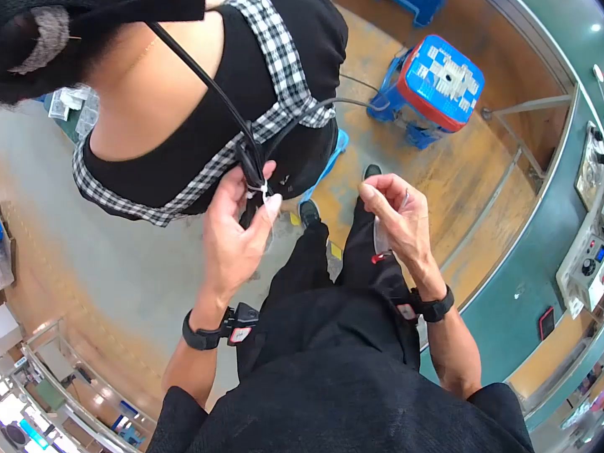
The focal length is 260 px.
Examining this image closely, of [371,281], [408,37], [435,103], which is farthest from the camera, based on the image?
[408,37]

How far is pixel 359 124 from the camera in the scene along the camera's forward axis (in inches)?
47.51

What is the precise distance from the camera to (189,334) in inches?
10.83

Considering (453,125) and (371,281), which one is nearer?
(371,281)

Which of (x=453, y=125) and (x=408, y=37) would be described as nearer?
(x=453, y=125)

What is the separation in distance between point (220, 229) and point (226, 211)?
0.068 feet

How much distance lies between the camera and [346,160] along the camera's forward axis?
127.3 centimetres

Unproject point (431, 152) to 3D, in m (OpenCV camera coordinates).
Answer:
(0.689, -0.377, 1.190)

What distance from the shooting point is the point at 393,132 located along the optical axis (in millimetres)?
1181

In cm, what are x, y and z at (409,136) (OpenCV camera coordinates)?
(55.2, -44.7, 116.1)

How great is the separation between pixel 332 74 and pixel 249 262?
22.7cm

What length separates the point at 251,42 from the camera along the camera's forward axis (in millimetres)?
168

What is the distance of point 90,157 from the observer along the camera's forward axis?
191mm

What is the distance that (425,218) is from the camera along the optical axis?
301mm

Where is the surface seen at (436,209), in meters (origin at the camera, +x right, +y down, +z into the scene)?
(0.753, -0.087, 1.294)

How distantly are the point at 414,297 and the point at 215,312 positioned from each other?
290 mm

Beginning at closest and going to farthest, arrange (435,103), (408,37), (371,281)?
(371,281) < (435,103) < (408,37)

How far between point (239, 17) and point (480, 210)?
1.63 m

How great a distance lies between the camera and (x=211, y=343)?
0.920ft

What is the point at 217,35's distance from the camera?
6.12 inches

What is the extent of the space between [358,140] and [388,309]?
1.01 m

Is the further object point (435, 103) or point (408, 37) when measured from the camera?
point (408, 37)

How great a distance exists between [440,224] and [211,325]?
1.39 metres
